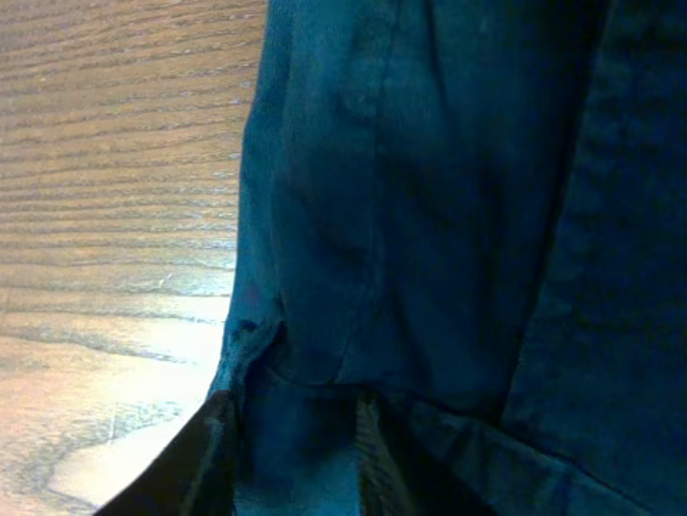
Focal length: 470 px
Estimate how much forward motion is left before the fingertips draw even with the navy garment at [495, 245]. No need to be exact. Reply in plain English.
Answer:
Measured along the approach axis, the fingertips are short of the navy garment at [495, 245] by 4 centimetres.
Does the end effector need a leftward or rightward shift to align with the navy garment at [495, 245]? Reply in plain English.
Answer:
The navy garment at [495, 245] lies to the gripper's right.
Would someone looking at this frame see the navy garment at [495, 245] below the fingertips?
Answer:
No.
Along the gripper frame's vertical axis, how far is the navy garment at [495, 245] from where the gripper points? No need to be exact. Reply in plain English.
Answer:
In the end effector's frame, the vertical correction needed to align with the navy garment at [495, 245] is 2 centimetres up.
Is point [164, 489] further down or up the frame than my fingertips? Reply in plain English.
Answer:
Point [164, 489] is further down in the frame.
